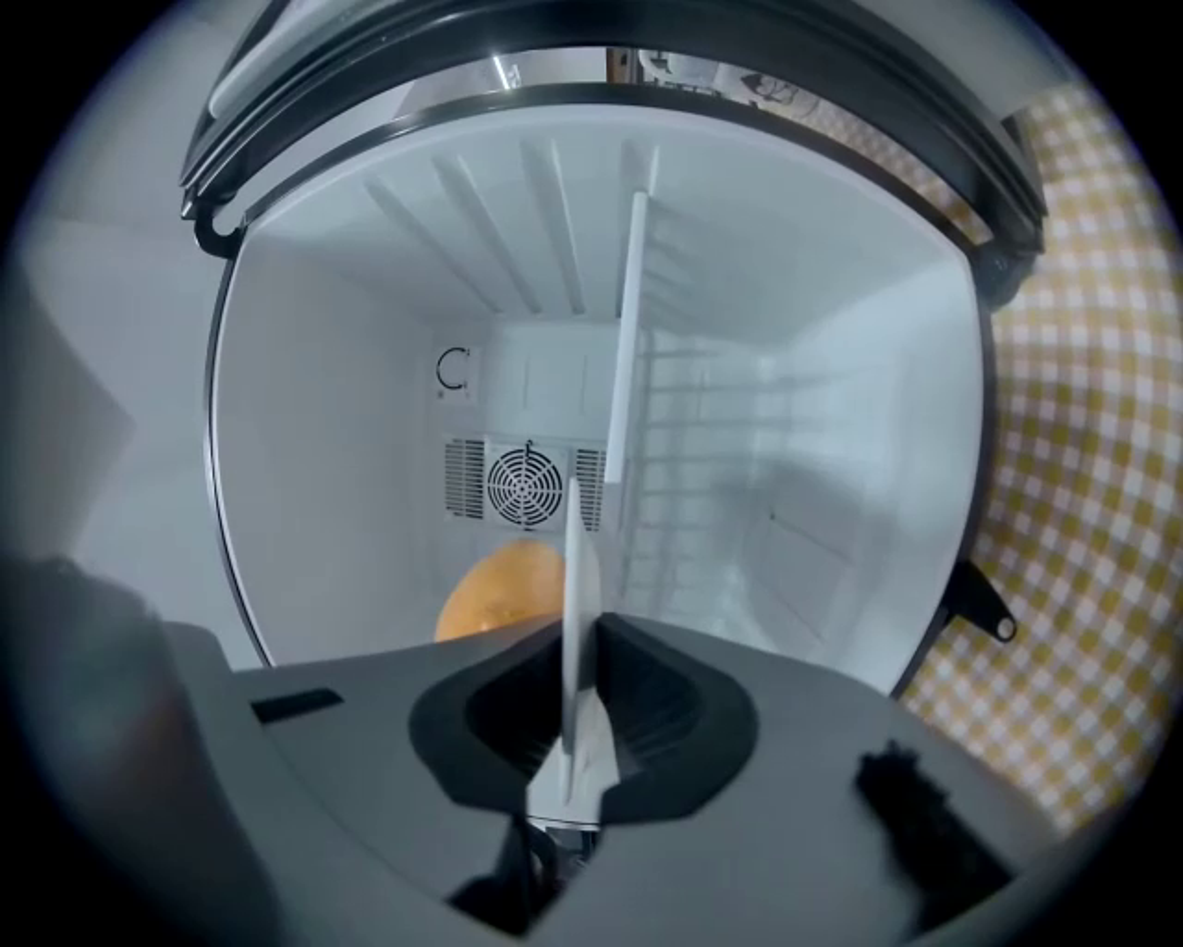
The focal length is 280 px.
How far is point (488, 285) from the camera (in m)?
0.190
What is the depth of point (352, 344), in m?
0.177
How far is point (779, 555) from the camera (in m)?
0.234
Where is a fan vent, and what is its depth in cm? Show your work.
Pixel: (524, 478)
Edge pixels: (498, 460), (553, 514)
Size in the image = √((553 - 498)² + (514 - 460)²) = 77 px
Actual size ≈ 8.2 cm
Depth = focal length · actual size / size in the image = 280 · 8.2 / 77 = 29.8 cm
